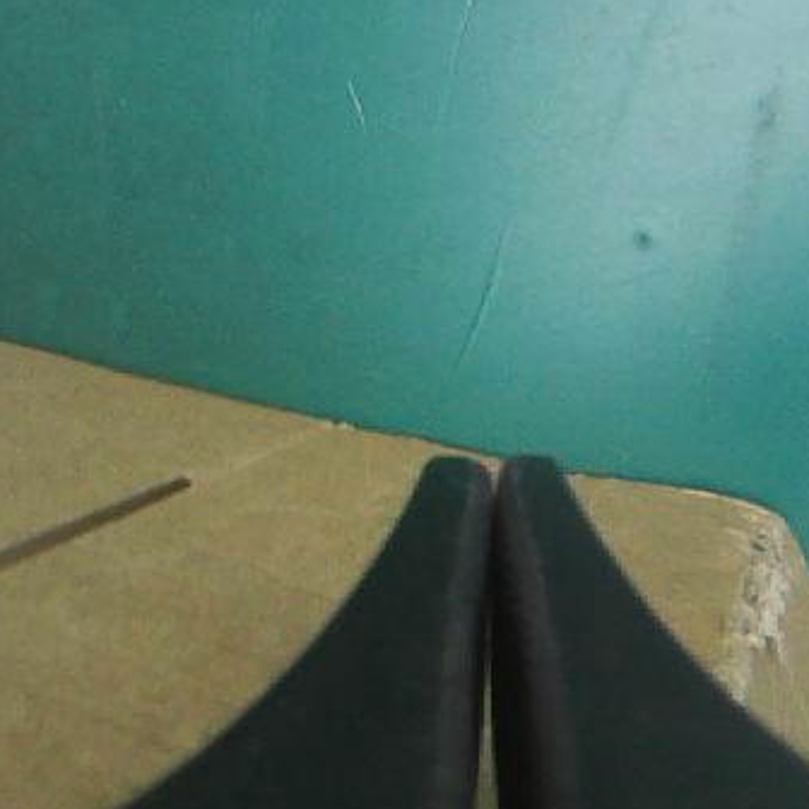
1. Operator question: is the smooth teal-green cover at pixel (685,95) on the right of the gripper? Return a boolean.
True
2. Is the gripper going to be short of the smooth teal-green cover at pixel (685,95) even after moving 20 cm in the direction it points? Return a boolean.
False
